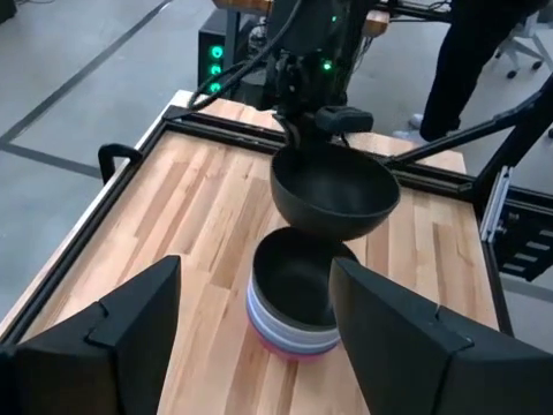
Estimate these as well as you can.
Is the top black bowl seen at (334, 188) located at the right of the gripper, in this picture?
Yep
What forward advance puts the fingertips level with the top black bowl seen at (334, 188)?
~36.2cm
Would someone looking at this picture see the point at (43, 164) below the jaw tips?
Nope
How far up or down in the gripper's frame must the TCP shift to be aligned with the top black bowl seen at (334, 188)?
8.1cm down
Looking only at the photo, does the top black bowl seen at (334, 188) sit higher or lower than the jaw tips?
Higher
